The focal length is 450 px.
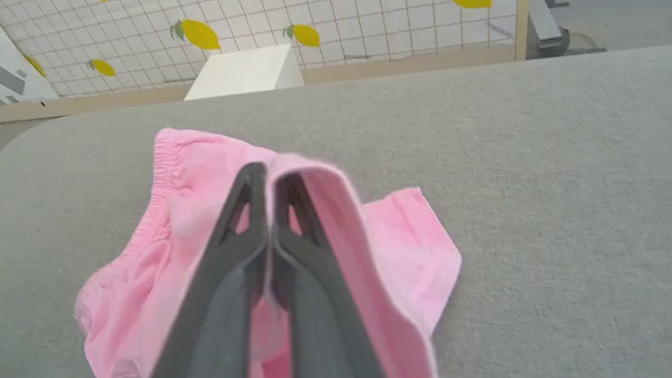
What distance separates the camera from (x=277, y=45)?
1001 mm

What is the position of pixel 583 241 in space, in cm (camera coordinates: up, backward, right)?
(-3.0, -30.2, 14.6)

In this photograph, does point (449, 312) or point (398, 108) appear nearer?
point (449, 312)

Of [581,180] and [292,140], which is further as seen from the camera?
[292,140]

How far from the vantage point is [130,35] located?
1.033 meters

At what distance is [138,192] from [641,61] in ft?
1.526

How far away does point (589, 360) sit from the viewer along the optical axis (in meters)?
0.260

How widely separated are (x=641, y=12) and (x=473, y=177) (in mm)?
926

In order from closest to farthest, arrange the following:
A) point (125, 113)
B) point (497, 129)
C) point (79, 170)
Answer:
1. point (497, 129)
2. point (79, 170)
3. point (125, 113)

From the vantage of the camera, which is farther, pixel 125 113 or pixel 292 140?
pixel 125 113

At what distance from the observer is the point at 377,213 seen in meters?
0.322

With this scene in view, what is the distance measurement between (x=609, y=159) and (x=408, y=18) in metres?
0.660

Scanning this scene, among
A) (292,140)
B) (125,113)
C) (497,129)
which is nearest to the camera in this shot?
(497,129)

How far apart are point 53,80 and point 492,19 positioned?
1172mm

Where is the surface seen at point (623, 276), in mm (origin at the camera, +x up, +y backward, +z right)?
(-47, -284, 157)

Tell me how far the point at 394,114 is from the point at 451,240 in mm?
151

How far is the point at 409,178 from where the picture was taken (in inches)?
14.30

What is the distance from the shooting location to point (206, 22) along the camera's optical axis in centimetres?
97.6

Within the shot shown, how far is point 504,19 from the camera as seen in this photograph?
0.890 meters

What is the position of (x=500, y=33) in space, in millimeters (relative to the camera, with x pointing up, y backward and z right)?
(304, -914, 319)

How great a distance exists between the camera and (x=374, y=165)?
37.9 cm

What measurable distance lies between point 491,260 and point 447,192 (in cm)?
6.1

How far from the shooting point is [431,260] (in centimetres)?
29.7
